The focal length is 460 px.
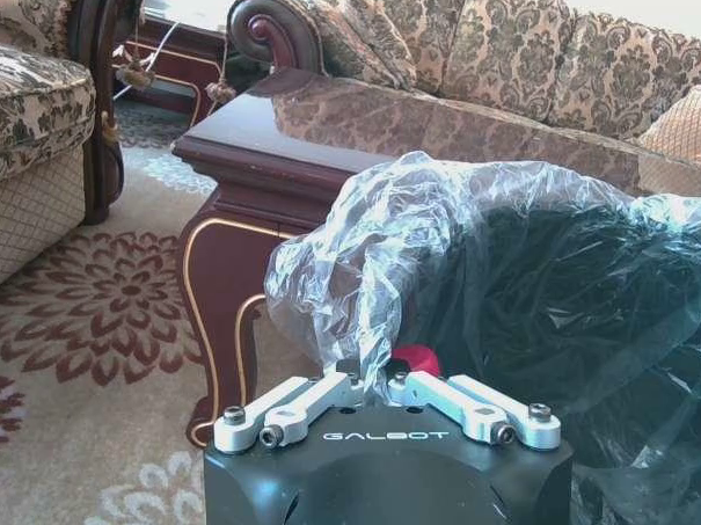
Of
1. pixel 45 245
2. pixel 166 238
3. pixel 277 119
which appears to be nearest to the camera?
pixel 277 119

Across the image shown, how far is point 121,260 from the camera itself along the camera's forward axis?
1.129 meters

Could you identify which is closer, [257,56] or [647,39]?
[257,56]

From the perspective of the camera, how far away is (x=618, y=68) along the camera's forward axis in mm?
2070

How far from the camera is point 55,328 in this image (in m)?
0.877

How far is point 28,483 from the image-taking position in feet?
2.036

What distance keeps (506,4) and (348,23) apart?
0.878m

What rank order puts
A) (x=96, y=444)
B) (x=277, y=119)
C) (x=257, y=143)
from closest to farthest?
(x=257, y=143) → (x=277, y=119) → (x=96, y=444)

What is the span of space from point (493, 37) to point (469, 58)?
132mm

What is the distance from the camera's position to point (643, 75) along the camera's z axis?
6.822 ft

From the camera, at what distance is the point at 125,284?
105.2cm

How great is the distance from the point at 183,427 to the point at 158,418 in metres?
0.046

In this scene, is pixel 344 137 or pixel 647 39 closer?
pixel 344 137

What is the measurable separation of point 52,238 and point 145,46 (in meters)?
0.856

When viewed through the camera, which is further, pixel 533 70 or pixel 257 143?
pixel 533 70

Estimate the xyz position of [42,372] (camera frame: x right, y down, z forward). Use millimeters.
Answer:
(-536, 192, 783)

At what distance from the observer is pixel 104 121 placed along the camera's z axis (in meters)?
1.116

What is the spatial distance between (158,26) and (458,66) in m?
1.264

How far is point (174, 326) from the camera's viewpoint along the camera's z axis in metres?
0.965

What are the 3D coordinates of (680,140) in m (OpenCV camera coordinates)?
(1.409, -0.519, 1.939)

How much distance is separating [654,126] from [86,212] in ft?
7.643

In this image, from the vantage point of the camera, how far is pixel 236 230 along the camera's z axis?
0.553 meters

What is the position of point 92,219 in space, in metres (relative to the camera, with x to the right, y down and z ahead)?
(-0.693, -0.115, 1.212)
